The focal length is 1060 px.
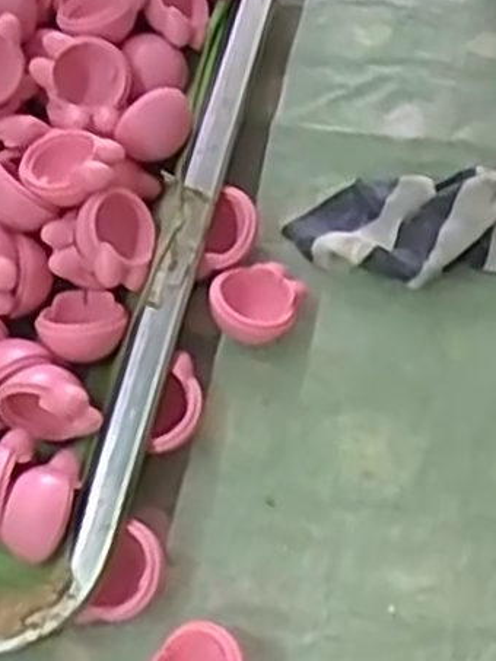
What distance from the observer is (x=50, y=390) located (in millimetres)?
334

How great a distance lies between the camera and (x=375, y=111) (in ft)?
1.268

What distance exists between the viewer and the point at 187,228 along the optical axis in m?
0.358

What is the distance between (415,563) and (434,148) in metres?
0.145

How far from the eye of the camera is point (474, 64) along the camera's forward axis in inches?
15.34

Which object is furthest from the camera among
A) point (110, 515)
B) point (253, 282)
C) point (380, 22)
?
point (380, 22)

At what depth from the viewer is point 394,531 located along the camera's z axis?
342 millimetres

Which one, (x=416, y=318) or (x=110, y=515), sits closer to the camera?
(x=110, y=515)

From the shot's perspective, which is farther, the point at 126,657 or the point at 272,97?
the point at 272,97

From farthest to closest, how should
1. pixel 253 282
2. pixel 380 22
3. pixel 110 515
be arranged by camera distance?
pixel 380 22
pixel 253 282
pixel 110 515

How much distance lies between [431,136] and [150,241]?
0.108 m

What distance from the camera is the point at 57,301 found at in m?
0.363

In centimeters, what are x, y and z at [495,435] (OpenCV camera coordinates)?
(8.2, 3.4, 34.8)

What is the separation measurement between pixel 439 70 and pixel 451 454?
0.471 ft

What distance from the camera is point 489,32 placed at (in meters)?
0.394

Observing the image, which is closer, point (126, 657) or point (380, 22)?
point (126, 657)

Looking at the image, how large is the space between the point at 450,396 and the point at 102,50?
0.172 meters

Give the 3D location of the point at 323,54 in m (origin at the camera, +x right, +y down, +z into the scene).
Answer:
(0.029, -0.105, 0.395)

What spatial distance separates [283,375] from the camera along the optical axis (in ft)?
1.193

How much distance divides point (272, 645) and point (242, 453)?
0.199 ft

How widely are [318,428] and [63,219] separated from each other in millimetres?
110

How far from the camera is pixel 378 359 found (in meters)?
0.363

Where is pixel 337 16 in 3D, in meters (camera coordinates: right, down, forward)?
(0.035, -0.122, 0.401)
